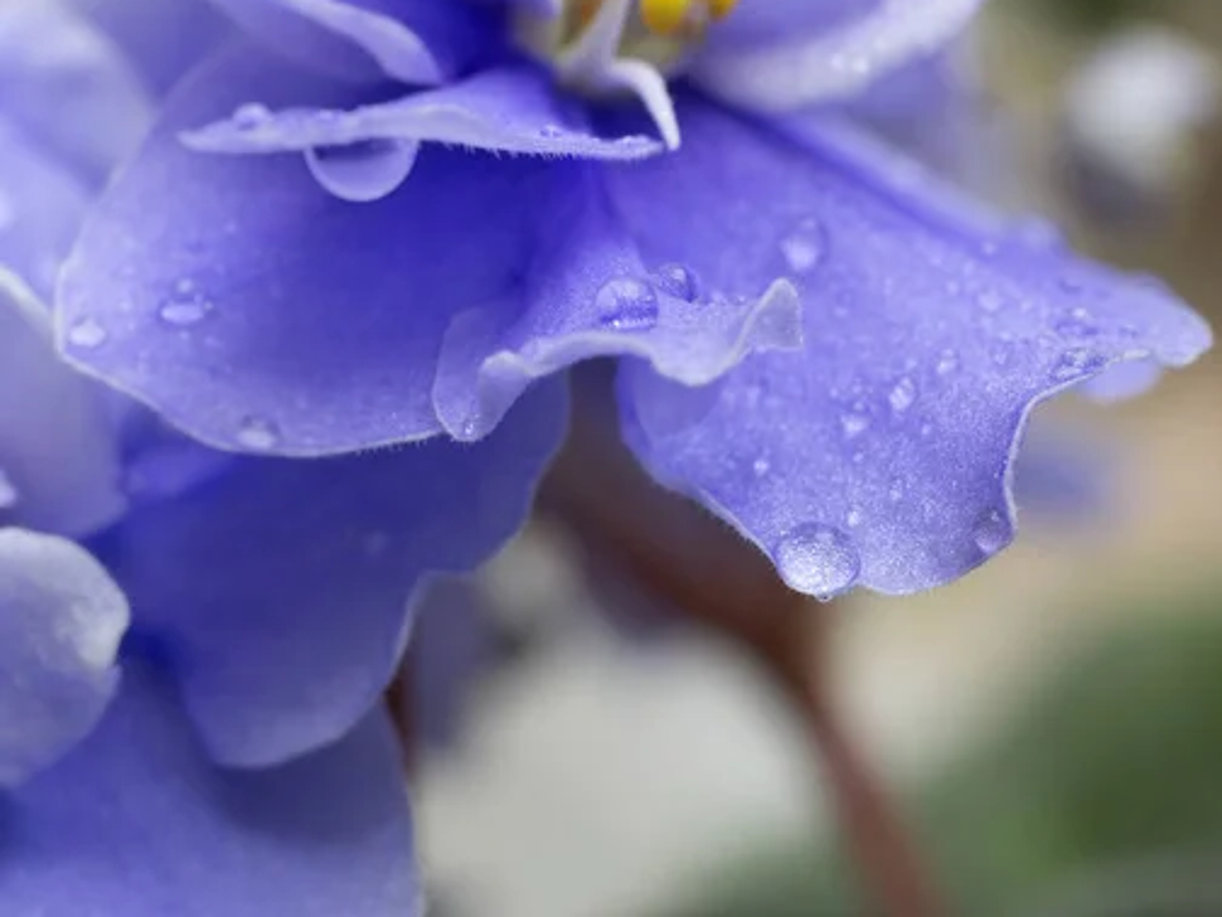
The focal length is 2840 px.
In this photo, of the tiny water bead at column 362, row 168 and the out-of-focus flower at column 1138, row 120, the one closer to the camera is the tiny water bead.
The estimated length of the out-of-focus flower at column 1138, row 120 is 1 cm.
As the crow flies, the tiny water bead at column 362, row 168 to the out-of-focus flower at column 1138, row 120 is 7 cm.
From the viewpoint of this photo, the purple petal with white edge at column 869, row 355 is 8 cm away.
